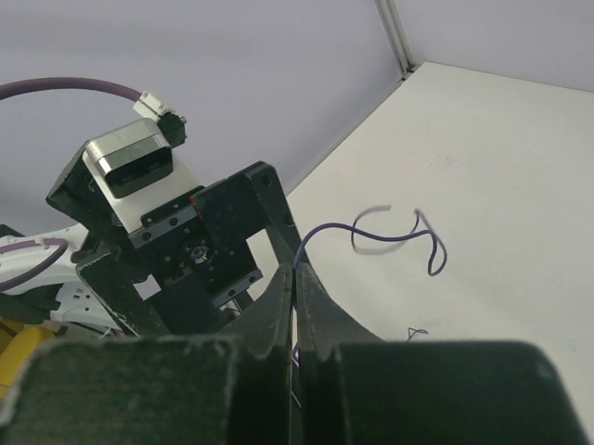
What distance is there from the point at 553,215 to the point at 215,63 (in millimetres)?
655

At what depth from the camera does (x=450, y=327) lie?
1.744 ft

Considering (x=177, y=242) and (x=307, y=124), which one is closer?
(x=177, y=242)

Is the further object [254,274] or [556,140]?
[556,140]

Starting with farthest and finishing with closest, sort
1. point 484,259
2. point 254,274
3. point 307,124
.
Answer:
point 307,124, point 484,259, point 254,274

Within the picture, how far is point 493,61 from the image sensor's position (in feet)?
2.42

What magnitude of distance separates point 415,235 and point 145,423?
0.65 meters

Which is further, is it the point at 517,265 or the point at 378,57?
the point at 378,57

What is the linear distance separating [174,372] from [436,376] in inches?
0.90

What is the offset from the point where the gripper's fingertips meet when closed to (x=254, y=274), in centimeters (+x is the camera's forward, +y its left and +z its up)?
(13.2, 3.2, -1.9)

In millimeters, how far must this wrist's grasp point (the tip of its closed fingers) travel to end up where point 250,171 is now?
124

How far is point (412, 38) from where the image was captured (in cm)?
87.1

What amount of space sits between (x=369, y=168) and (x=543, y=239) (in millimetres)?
364

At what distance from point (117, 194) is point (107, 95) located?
529 mm

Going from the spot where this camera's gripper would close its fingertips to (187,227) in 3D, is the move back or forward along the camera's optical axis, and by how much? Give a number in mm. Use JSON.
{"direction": "forward", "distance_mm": 90}

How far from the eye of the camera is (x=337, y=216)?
76.3cm

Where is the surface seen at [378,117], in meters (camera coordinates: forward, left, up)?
(0.871, -0.193, 0.266)

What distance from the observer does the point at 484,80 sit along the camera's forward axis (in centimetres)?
76.4

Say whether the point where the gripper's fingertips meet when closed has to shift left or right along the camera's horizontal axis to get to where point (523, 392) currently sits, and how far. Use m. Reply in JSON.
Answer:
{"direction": "right", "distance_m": 0.021}

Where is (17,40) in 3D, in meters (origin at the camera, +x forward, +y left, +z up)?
(0.550, 0.430, 0.287)

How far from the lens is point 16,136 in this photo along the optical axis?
604mm

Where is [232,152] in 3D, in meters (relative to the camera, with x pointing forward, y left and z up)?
(0.834, 0.151, 0.173)

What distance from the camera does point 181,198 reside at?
0.779 feet

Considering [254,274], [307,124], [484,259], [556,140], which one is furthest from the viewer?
[307,124]

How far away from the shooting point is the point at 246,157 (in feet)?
2.80

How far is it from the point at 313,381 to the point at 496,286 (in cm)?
56.9

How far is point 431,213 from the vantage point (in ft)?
2.14
